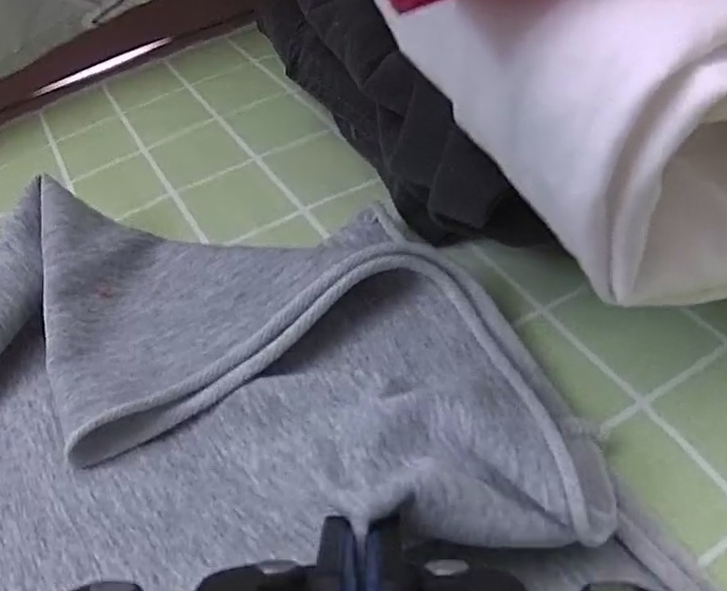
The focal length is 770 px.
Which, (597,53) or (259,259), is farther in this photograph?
(259,259)

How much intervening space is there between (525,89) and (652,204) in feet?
0.104

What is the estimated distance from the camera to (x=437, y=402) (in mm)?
186

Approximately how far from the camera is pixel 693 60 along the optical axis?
0.388 feet

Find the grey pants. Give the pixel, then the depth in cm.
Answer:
(186, 351), 22.4 cm

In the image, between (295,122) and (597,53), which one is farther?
(295,122)

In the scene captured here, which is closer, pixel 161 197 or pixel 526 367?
pixel 526 367

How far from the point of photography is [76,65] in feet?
1.322

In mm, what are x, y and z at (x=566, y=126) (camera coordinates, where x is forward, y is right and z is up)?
(132, 36, 31)

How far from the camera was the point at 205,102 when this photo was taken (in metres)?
0.368

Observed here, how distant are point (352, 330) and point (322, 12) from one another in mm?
138

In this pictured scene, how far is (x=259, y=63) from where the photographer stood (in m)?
0.393

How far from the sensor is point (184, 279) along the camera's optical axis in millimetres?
255

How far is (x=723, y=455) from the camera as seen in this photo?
19.0 centimetres

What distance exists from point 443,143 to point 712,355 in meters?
0.103

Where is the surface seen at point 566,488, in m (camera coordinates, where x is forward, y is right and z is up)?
(0.159, 0.044, -0.042)

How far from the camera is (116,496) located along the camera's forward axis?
0.184m

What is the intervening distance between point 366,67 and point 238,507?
15.1 cm
